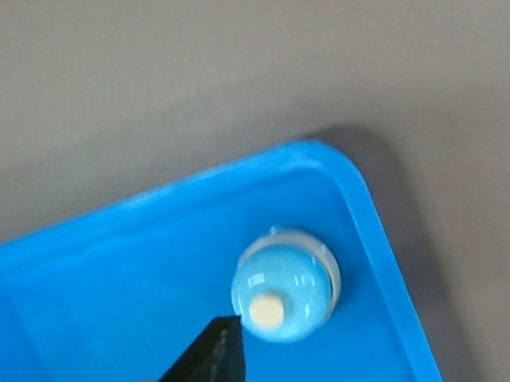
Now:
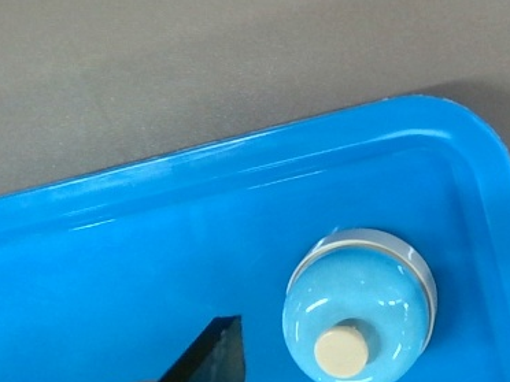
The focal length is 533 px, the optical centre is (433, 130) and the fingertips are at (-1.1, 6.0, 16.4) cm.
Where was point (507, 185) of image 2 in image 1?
[363, 197]
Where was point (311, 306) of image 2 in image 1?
[248, 282]
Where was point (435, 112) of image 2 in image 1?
[313, 152]
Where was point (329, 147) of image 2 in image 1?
[251, 178]
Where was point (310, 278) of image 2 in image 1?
[247, 265]
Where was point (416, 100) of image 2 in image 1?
[299, 145]
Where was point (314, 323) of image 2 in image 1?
[250, 293]
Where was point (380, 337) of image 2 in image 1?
[292, 300]
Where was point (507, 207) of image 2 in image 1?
[366, 212]
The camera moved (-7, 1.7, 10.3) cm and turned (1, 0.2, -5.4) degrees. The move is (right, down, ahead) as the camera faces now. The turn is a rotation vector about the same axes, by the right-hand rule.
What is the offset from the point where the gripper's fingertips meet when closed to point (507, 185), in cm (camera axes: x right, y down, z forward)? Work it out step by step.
Same point in image 1: (363, 197)
Lens distortion: small
With the camera's turn undone = (363, 197) rotated by (-1, -0.2, 5.4) degrees = (354, 199)
Parallax in x = 354 - 507 = -153 px
Pixels from centre = 354 - 433 = -79 px
Depth = (focal length × move right - pixels from centre × move ahead) / parallax = (533 × (-7) - (-79) × 10.3) / (-153) = (-3731 - (-813.7)) / (-153) = -2917.3 / (-153) = 19.1 cm
Right of the camera = (x - centre x) × depth / focal length = (507 - 433) × 19.1 / 533 = 2.7 cm
Down from the camera = (y - centre y) × depth / focal length = (185 - 130) × 19.1 / 533 = 2.0 cm
Offset = (right, down, depth) - fingertips = (2.7, 2.0, 19.1) - (-1.1, 6.0, 16.4) = (3.8, -4.0, 2.7) cm
Would the fingertips close on that exact spot? no
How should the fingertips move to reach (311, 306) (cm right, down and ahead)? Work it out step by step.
Same point in image 1: (248, 282)
Lens distortion: small
With the camera's turn undone = (248, 282) rotated by (-1, -0.2, 5.4) degrees = (231, 274)
Parallax in x = 231 - 311 = -80 px
Pixels from centre = 231 - 433 = -202 px
Depth = (focal length × move right - pixels from centre × move ahead) / parallax = (533 × (-7) - (-202) × 10.3) / (-80) = (-3731 - (-2080.6)) / (-80) = -1650.4 / (-80) = 20.6 cm
Right of the camera = (x - centre x) × depth / focal length = (311 - 433) × 20.6 / 533 = -4.7 cm
Down from the camera = (y - centre y) × depth / focal length = (306 - 130) × 20.6 / 533 = 6.8 cm
Offset = (right, down, depth) - fingertips = (-4.7, 6.8, 20.6) - (-1.1, 6.0, 16.4) = (-3.6, 0.8, 4.2) cm
Would the fingertips close on that exact spot? no
